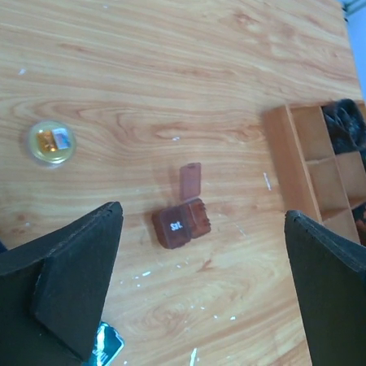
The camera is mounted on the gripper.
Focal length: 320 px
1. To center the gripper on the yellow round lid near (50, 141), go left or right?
Left.
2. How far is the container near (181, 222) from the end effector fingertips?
17.8 cm.
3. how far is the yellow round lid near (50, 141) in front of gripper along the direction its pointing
11.0 cm.
